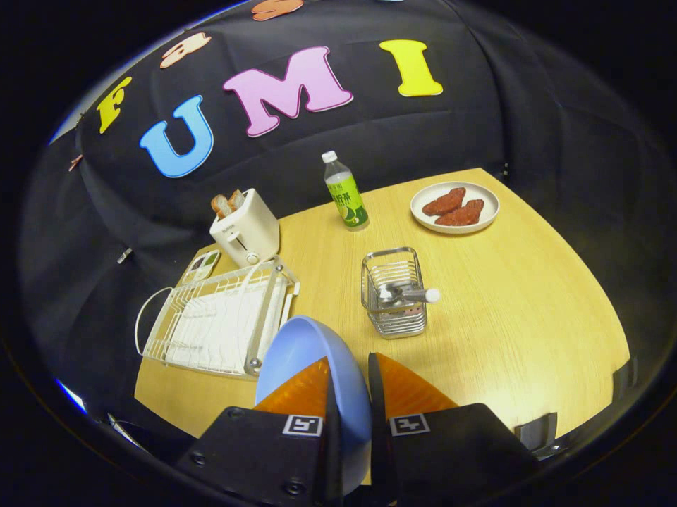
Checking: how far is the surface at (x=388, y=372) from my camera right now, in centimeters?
10.7
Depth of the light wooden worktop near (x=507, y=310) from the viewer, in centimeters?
25.2
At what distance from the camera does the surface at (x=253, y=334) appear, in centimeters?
28.6
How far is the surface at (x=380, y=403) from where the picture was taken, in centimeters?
7.7
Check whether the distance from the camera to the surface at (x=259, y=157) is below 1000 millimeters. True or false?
true
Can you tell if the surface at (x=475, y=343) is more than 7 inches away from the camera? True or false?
true
